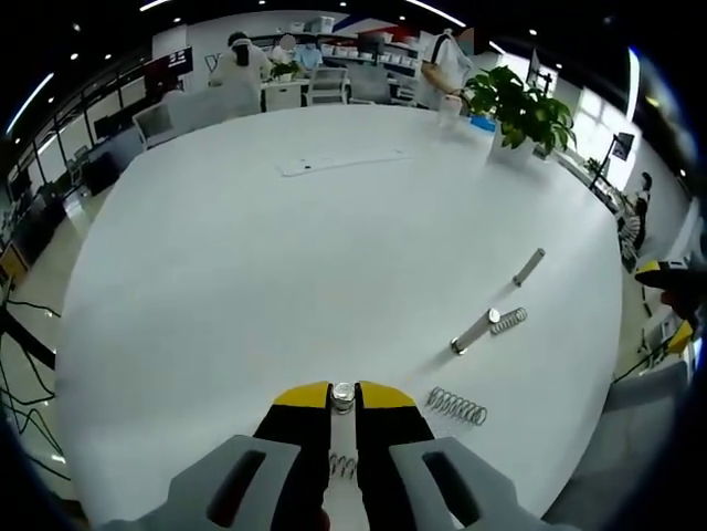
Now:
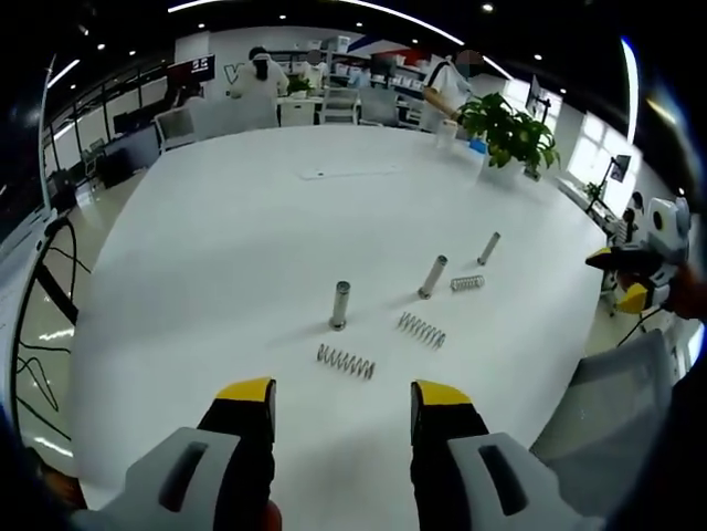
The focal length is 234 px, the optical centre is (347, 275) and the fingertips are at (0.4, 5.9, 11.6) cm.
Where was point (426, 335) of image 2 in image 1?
[463, 413]
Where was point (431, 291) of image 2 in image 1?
[468, 346]
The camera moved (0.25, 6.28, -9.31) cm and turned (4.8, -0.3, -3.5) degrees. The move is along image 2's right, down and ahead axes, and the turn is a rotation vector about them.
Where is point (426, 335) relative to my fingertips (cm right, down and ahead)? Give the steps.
Match in image 1: (463, 413)
Lens distortion: too large to triangulate
Depth ≈ 23.1 cm
Right of the camera ≈ 8.4 cm
Down from the camera ≈ 6.3 cm
Offset = (right, down, depth) - fingertips = (8.4, 6.3, 23.1) - (0.4, 5.9, 11.6) = (8.0, 0.4, 11.5) cm
Between the fingers? no
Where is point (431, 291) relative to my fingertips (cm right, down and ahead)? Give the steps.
Match in image 1: (468, 346)
Lens distortion: too large to triangulate
Depth ≈ 26.4 cm
Right of the camera ≈ 9.9 cm
Down from the camera ≈ 1.8 cm
Offset = (right, down, depth) - fingertips = (9.9, 1.8, 26.4) - (0.4, 5.9, 11.6) = (9.5, -4.1, 14.8) cm
Between the fingers? no
